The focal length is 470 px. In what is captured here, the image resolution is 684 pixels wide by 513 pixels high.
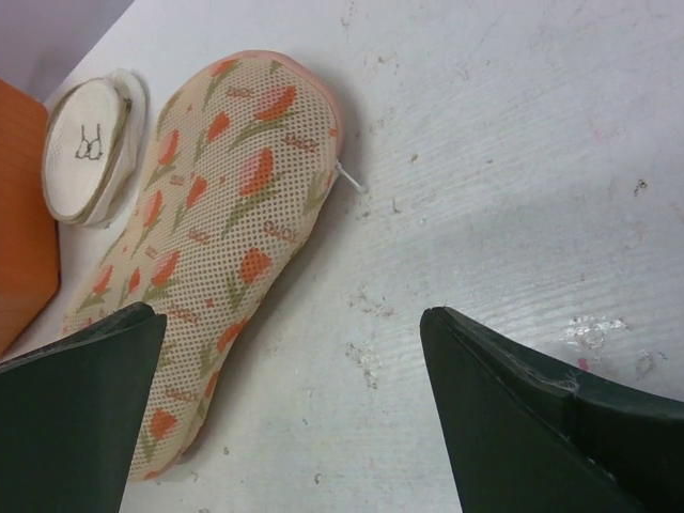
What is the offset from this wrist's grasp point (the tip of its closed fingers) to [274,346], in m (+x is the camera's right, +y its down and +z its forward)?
(-0.027, 0.040, 0.145)

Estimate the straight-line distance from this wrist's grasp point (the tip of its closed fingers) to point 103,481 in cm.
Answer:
6.9

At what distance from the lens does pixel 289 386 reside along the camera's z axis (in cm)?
28.0

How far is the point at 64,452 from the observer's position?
85mm

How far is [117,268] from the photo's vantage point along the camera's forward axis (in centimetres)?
34.5

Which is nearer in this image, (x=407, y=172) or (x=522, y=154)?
(x=522, y=154)

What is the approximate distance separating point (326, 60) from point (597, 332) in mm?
234

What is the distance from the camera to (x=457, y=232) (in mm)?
237

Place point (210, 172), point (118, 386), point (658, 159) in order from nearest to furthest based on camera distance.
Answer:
point (118, 386) < point (658, 159) < point (210, 172)

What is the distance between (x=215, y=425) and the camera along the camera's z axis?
310mm

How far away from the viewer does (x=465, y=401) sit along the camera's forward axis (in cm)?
11.6

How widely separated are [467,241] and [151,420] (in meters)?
0.216

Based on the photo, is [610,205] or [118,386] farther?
[610,205]

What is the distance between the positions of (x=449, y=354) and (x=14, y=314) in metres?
0.530

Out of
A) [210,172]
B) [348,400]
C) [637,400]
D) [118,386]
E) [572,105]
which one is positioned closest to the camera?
[637,400]

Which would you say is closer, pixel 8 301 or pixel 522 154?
pixel 522 154

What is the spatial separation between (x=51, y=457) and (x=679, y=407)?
10.3 cm

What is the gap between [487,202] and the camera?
0.759 ft

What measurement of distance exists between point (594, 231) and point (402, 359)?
0.105m

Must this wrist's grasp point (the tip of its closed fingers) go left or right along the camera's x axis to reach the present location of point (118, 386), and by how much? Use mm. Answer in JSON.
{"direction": "left", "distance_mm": 39}

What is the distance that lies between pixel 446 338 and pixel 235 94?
0.746ft

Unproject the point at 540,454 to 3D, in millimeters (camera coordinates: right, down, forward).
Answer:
(34, 34, 82)

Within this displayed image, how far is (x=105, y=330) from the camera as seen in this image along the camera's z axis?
0.357 feet

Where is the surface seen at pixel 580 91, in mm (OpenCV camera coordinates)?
(106, -74, 217)

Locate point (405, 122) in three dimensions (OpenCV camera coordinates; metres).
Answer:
(0.036, -0.076, 0.269)

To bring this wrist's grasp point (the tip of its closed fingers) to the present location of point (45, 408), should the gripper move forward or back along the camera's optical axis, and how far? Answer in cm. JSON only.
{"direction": "back", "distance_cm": 7.1}

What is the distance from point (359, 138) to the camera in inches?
11.26
